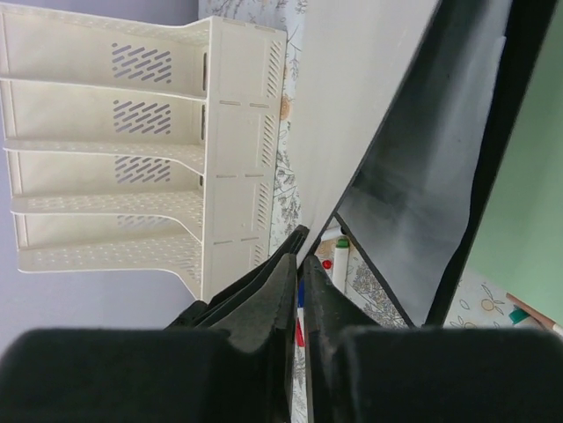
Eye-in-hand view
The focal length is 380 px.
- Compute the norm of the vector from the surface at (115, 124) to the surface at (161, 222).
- 0.178m.
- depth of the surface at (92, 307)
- 0.727m.
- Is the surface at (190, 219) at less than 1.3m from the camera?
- Yes.
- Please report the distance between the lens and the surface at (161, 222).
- 0.679m.
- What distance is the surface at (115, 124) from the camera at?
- 0.596m.
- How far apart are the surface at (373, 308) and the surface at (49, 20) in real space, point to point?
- 0.535m.
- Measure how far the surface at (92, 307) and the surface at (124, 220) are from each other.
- 0.205m.
